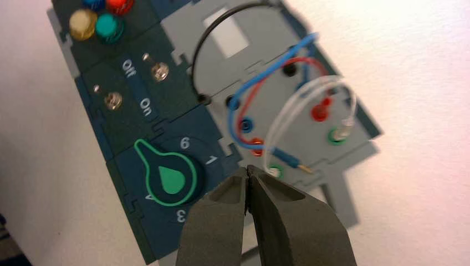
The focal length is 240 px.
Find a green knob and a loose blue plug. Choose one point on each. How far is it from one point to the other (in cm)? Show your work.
Green knob: at (168, 178), depth ≈ 17.9 cm
Loose blue plug: at (289, 157), depth ≈ 17.3 cm
Gap in the image plane ≈ 9.1 cm
Depth gap = 17.9 − 17.3 = 0.6 cm
Straight-line distance = √(gap in the image plane² + depth gap²) = √(9.1² + 0.6²) = 9.1 cm
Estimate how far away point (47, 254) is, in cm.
30.8
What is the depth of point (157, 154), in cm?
18.5
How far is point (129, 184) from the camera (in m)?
0.206
